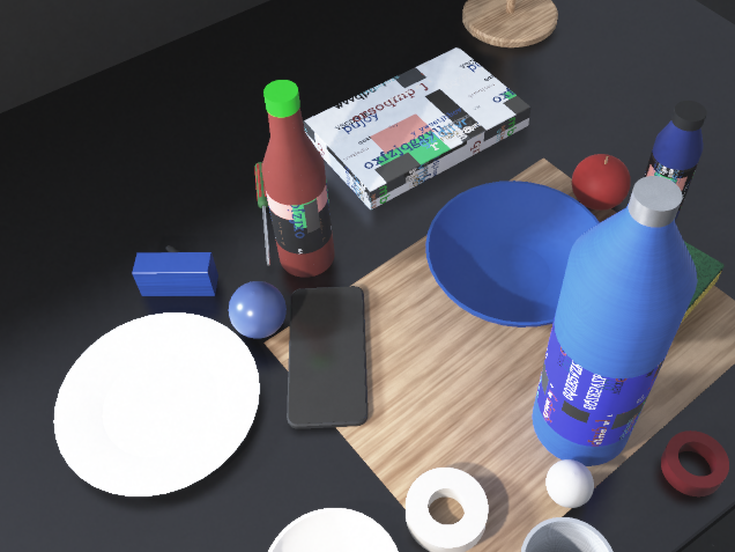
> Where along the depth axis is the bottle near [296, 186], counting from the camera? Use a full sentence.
The camera is separated from the bottle near [296, 186] by 78.0 cm.
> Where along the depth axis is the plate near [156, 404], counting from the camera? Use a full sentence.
The camera is separated from the plate near [156, 404] by 80.3 cm.
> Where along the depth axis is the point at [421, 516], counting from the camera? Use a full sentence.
The camera is separated from the point at [421, 516] by 71.1 cm.
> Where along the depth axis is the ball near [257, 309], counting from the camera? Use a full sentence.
The camera is separated from the ball near [257, 309] by 80.4 cm.
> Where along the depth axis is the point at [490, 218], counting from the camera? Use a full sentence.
The camera is separated from the point at [490, 218] by 90.6 cm.
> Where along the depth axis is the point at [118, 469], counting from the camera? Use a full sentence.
The camera is separated from the point at [118, 469] by 75.8 cm.
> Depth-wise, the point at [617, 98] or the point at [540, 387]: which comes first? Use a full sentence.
In this photo, of the point at [617, 98] and the point at [540, 387], the one closer to the camera is the point at [540, 387].
